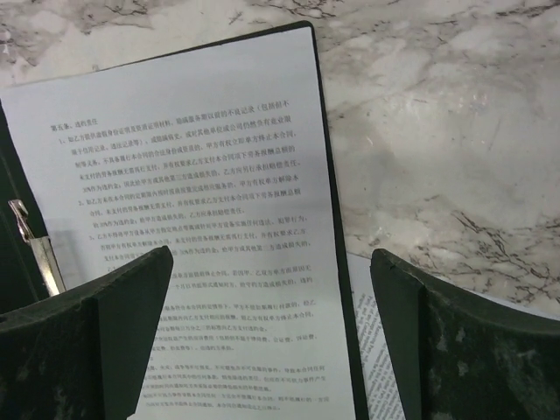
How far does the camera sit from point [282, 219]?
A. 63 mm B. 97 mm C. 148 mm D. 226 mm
D
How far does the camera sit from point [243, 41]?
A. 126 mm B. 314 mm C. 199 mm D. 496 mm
C
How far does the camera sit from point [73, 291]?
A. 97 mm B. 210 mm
A
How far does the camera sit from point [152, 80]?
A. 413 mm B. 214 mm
B
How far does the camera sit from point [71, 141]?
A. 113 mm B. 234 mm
B
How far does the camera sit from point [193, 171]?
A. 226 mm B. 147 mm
A
